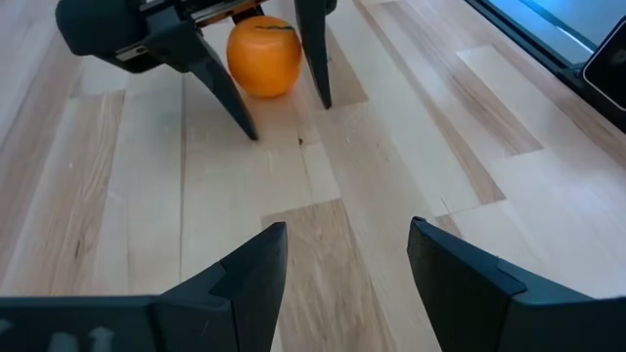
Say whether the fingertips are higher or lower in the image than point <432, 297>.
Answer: In the image, the fingertips appear higher than point <432, 297>.
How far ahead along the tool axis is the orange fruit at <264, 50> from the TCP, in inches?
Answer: 4.7 inches.
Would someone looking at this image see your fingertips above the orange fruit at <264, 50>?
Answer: No.
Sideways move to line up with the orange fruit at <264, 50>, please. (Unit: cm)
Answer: From here, 4.3 centimetres left.
